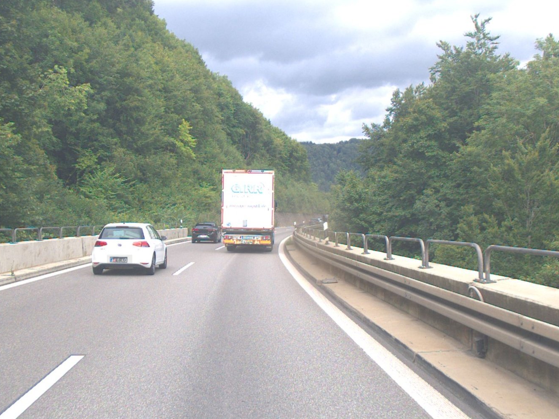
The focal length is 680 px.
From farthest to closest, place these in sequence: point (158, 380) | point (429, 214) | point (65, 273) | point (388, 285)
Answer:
point (429, 214) > point (65, 273) > point (388, 285) > point (158, 380)

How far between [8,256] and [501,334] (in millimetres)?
14643

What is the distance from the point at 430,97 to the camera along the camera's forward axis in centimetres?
6329

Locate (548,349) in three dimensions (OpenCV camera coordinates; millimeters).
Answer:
(2161, 1081, 5615)

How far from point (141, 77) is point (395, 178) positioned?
29209 millimetres

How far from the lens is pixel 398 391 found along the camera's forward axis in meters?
6.32

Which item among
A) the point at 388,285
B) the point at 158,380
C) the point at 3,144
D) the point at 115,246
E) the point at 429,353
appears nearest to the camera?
the point at 158,380

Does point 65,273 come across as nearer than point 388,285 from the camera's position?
No

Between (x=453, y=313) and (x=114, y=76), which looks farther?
(x=114, y=76)

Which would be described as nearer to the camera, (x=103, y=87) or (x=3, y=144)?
(x=3, y=144)

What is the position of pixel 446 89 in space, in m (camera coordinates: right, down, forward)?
(13.60, -9.36, 56.74)

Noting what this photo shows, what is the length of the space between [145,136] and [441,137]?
31.5 m

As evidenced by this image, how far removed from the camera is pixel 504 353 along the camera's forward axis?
6945 millimetres

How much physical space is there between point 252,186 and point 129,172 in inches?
1386

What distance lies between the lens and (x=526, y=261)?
2656 cm

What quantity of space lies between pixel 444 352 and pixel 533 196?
19921mm

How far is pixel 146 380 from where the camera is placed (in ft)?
21.2

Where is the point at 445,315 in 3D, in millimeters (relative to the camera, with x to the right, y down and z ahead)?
(2129, 1303, 8883)

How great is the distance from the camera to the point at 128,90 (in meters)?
72.4

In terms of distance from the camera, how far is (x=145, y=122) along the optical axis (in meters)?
70.9

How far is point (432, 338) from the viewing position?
8.32 meters

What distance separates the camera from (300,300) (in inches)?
535

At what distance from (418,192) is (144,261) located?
40.4m
